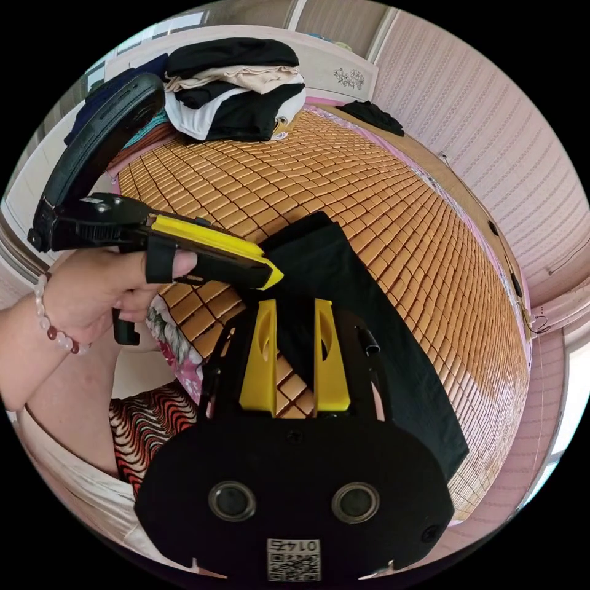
<question>Say the depth of pixel [311, 193].</question>
<answer>287 millimeters</answer>
<question>what depth is pixel [403, 332] at</question>
<answer>219 millimeters</answer>
<question>In this image, is pixel [281, 157] over 700 millimeters away from the camera?</question>
<answer>no</answer>
<question>Depth to pixel [332, 155], please.</question>
<answer>364 millimeters</answer>
<question>What's the distance to pixel [163, 386] from the camera position?</question>
<answer>302 millimeters</answer>
